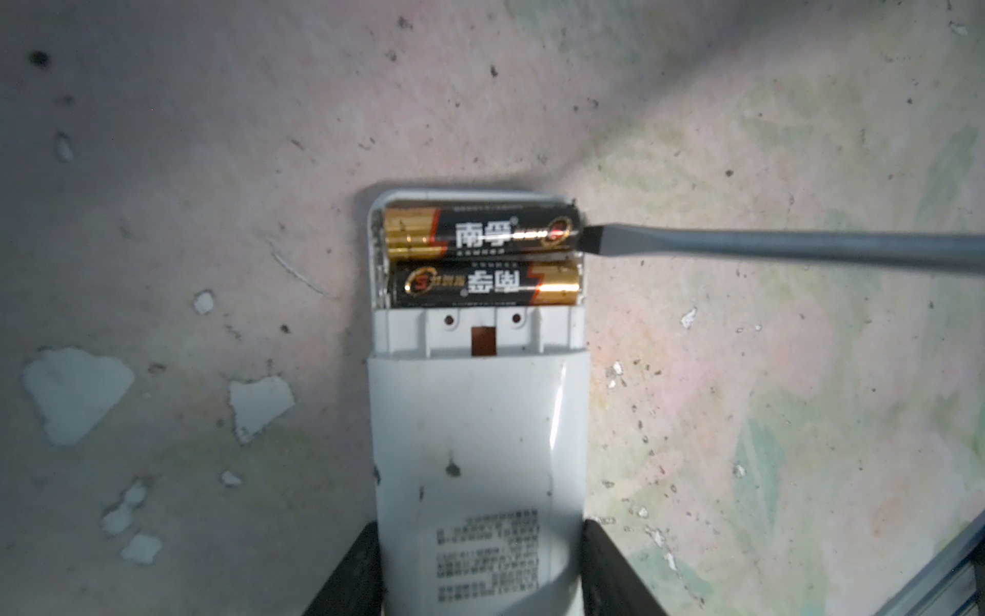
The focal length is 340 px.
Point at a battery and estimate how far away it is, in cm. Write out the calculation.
Position in the image: (459, 229)
Edge pixels: (384, 233), (582, 227)
Size in pixels = √((582 - 384)² + (233 - 227)²) = 198 px
Actual size ≈ 4.3 cm
Depth = focal length · actual size / size in pixels = 340 · 4.3 / 198 = 7.4 cm
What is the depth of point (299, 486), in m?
0.090
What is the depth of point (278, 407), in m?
0.086
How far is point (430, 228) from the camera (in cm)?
7.2
